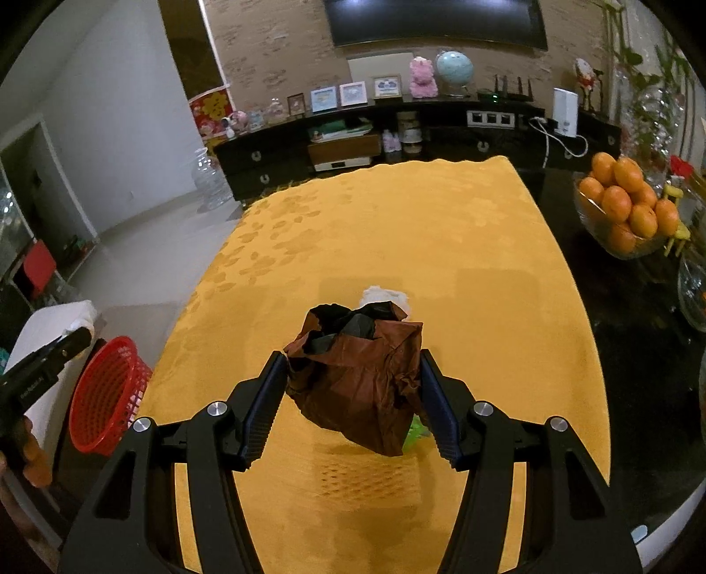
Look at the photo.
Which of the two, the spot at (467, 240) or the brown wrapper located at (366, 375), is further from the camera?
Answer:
the spot at (467, 240)
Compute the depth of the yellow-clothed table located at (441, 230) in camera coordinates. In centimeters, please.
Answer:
35.4 cm
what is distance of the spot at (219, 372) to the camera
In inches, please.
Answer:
10.2 in
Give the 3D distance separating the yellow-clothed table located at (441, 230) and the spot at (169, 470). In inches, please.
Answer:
14.8 in
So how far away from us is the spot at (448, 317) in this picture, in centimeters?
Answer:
25.5 cm
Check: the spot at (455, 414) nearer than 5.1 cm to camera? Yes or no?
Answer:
no
